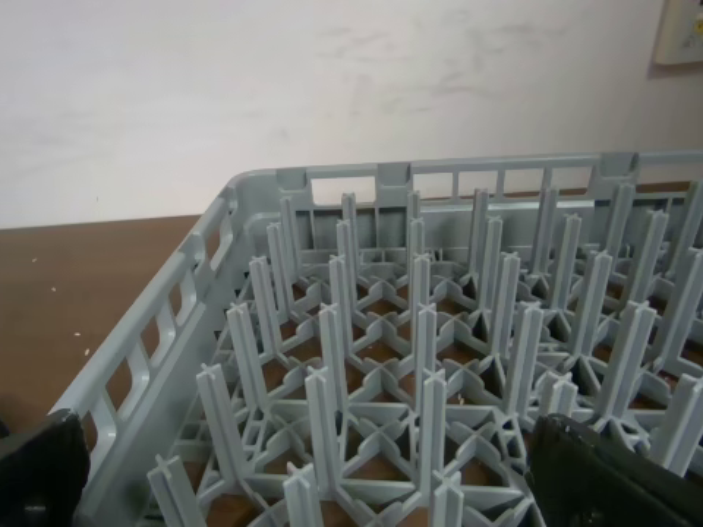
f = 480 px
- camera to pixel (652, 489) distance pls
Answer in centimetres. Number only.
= 6.8
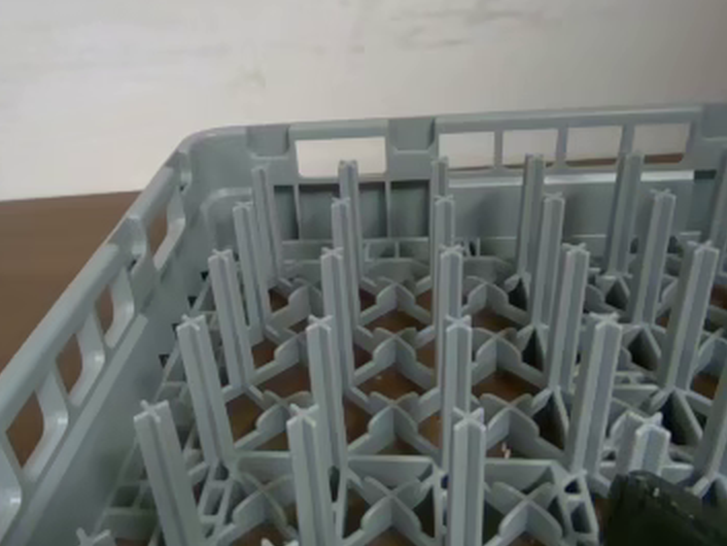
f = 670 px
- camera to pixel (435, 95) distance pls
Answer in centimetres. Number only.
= 58.6
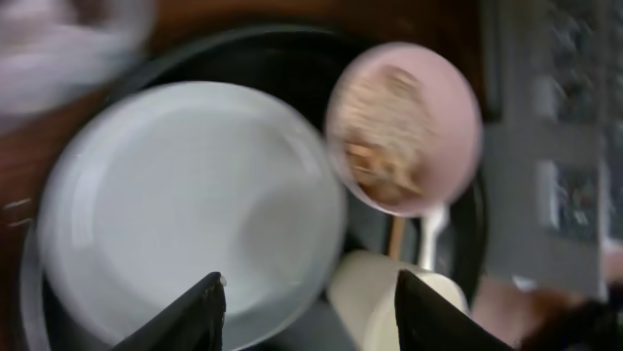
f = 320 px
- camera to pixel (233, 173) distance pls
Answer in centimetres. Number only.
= 23.1
